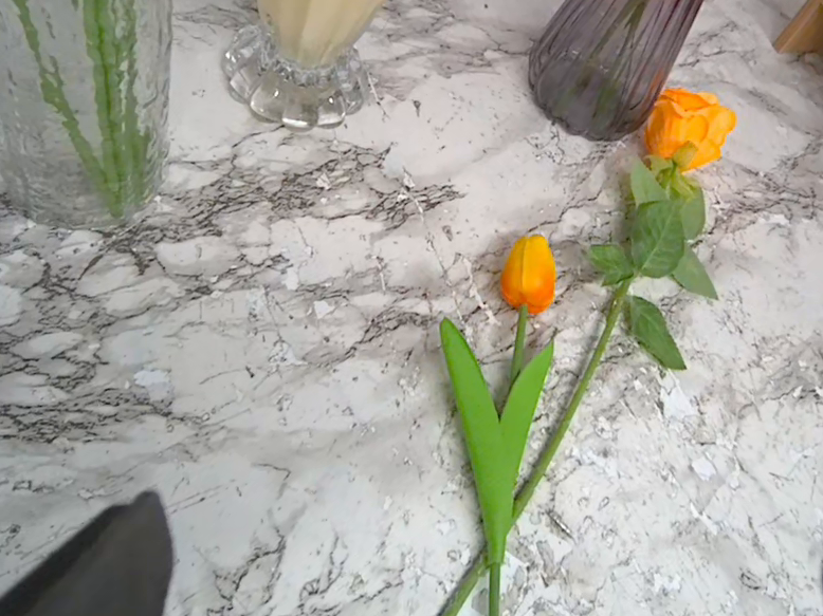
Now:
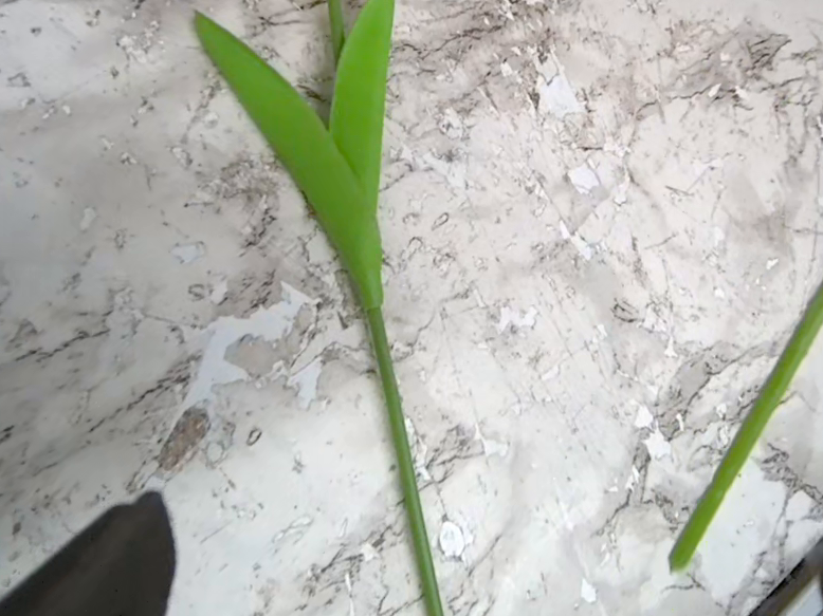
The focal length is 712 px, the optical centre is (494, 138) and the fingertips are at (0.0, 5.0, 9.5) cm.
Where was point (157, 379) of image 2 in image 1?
out of view
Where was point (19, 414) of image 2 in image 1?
out of view
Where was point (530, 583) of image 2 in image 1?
out of view
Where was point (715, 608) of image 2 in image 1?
out of view
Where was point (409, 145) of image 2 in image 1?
[577, 445]
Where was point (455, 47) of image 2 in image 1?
[601, 370]
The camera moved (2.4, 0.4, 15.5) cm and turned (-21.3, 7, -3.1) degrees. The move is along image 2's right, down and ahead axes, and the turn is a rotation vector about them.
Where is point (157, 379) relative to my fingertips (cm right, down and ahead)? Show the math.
Match in image 1: out of view, so can't triangulate
Estimated depth ≈ 21.5 cm
Right of the camera ≈ -10.2 cm
Down from the camera ≈ 6.8 cm
Offset = (right, down, depth) - fingertips = (-10.2, 6.8, 21.5) - (0.0, 5.0, 9.5) = (-10.2, 1.8, 12.0) cm
Would closing now pinch that exact spot? no
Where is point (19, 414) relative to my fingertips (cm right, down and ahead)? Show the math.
Match in image 1: out of view, so can't triangulate
Estimated depth ≈ 19.7 cm
Right of the camera ≈ -13.2 cm
Down from the camera ≈ 7.2 cm
Offset = (right, down, depth) - fingertips = (-13.2, 7.2, 19.7) - (0.0, 5.0, 9.5) = (-13.2, 2.2, 10.2) cm
Would closing now pinch that exact spot? no
